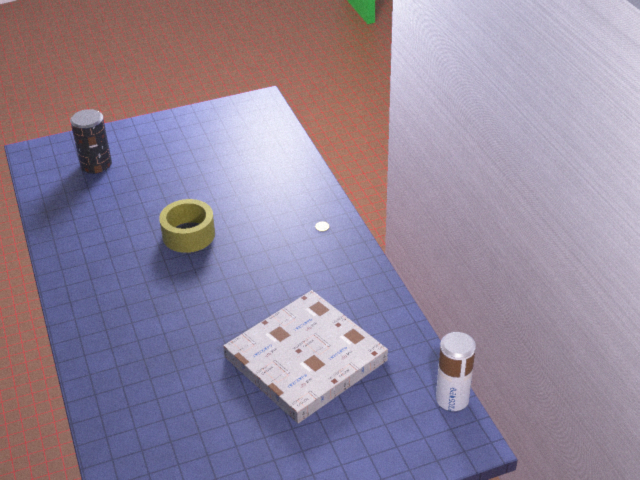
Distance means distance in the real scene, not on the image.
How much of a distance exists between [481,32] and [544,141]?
0.273 meters

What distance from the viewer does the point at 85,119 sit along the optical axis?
6.528 ft

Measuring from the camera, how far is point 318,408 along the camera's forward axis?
61.84 inches

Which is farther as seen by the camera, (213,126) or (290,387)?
(213,126)

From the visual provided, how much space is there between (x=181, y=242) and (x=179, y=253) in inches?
1.03

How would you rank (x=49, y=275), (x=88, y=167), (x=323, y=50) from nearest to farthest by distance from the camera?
(x=49, y=275), (x=88, y=167), (x=323, y=50)

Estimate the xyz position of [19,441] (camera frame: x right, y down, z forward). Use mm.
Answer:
(-767, 514, 2514)

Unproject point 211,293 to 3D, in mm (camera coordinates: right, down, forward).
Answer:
(-196, 97, 1778)

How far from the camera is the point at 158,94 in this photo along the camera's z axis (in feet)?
12.232

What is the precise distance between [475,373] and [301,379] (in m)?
0.897

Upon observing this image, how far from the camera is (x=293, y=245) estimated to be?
1872mm

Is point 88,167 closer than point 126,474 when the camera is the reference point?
No

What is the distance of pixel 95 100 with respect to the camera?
370.6 centimetres

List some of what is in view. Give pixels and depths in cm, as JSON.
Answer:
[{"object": "can", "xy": [455, 371], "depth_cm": 149.7}]

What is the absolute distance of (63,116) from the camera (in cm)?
362.9

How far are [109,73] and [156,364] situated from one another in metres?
2.422

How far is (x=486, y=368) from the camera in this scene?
7.558ft

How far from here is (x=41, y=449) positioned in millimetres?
2494
